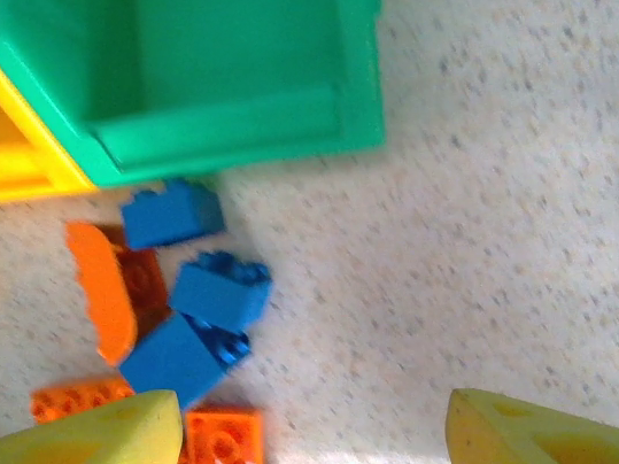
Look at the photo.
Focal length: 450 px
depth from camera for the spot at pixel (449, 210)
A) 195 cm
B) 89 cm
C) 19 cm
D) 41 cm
C

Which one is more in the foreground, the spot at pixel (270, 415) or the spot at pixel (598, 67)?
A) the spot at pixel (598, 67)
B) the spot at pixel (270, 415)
A

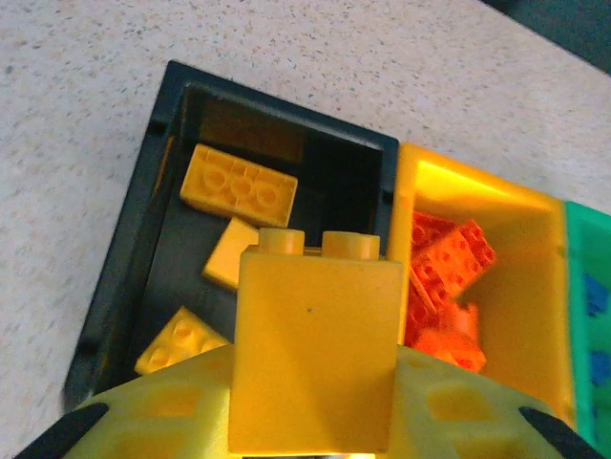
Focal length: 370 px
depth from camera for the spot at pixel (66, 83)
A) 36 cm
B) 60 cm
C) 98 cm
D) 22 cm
D

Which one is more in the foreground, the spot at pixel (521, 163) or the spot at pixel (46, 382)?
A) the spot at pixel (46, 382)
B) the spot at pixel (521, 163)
A

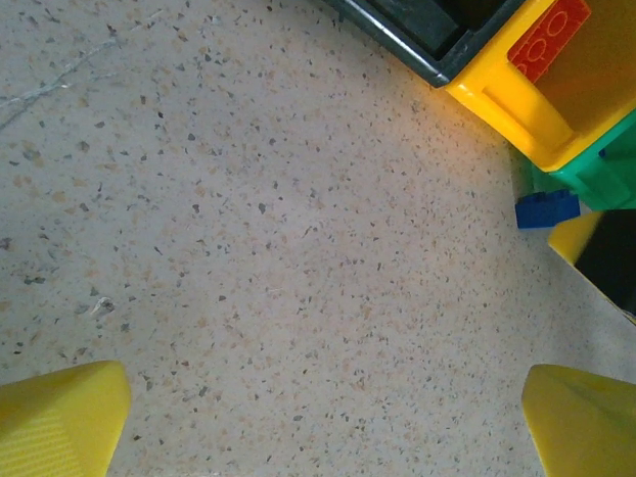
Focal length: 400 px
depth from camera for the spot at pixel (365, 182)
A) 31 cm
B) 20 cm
B

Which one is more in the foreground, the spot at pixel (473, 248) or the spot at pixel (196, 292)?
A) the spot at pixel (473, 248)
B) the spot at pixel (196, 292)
B

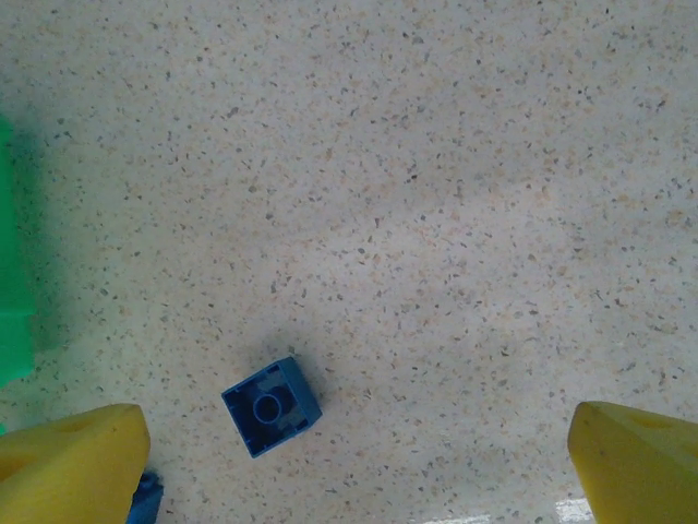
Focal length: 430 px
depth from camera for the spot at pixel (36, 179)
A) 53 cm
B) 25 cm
B

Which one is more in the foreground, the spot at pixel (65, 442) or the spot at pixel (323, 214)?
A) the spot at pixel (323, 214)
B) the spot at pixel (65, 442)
B

